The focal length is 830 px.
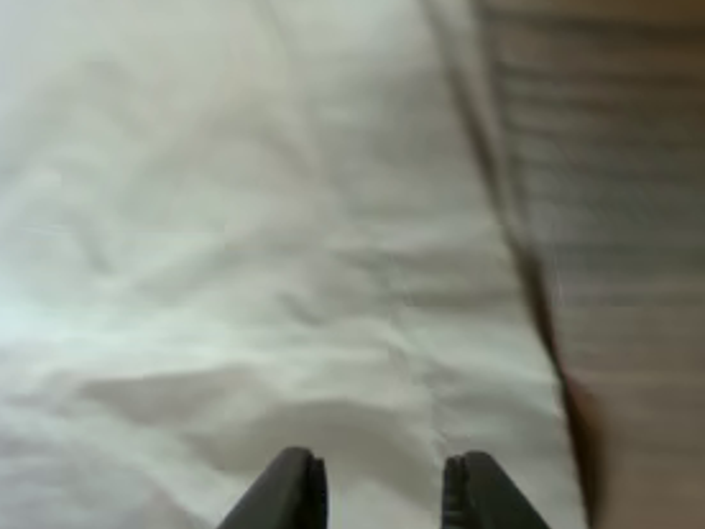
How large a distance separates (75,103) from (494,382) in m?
0.106

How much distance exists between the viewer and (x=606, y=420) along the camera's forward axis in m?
0.181

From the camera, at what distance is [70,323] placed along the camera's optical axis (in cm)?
20.9

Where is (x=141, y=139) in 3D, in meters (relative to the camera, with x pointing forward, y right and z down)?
(0.169, -0.043, -0.026)

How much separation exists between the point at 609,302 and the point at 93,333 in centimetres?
12.4

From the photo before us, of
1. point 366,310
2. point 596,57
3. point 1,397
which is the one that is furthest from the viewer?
point 1,397

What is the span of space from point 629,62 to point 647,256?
39 mm

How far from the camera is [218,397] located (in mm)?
211

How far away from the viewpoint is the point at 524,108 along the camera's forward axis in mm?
143

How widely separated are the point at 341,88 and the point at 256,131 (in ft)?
0.068

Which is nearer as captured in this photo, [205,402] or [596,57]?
[596,57]

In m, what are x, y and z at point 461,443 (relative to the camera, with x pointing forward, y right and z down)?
(0.197, 0.026, 0.041)

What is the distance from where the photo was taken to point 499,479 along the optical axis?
85 mm

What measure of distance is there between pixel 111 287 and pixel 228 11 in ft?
0.261

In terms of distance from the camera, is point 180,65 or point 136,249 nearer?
point 180,65

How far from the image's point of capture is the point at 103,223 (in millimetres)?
186

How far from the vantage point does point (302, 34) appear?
146 mm

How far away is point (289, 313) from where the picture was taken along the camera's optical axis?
0.187 meters

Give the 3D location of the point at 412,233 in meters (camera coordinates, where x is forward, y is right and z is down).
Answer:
(0.165, 0.012, -0.006)

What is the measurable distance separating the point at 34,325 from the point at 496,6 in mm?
144

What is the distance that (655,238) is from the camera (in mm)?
151

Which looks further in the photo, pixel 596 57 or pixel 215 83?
pixel 215 83

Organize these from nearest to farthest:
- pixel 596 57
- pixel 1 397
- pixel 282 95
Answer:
pixel 596 57 → pixel 282 95 → pixel 1 397
